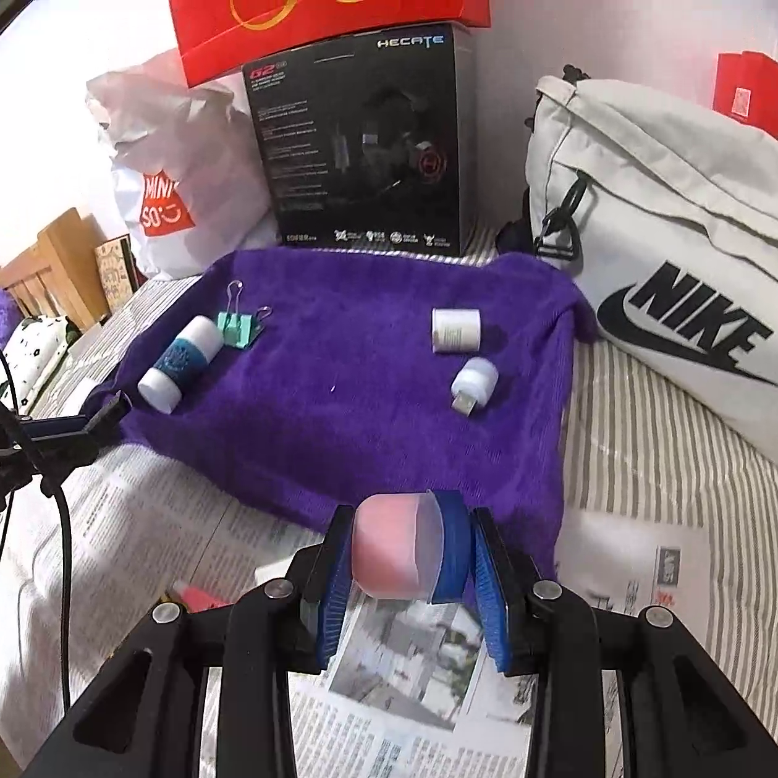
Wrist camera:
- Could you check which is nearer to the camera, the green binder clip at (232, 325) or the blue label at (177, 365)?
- The blue label
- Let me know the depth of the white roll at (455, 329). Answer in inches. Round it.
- ~9 in
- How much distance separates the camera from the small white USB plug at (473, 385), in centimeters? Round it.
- ~21 cm
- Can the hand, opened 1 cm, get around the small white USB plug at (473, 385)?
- No
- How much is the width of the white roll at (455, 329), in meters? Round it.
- ~0.03 m
